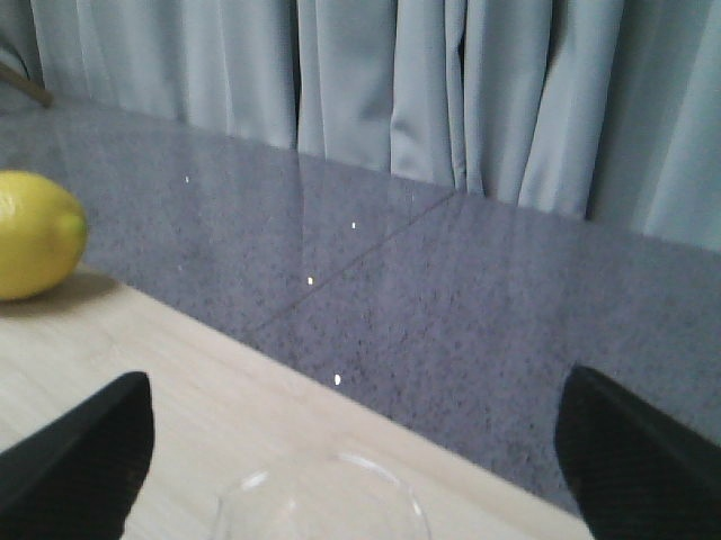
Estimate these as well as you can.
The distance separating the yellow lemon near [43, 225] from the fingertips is 9 in.
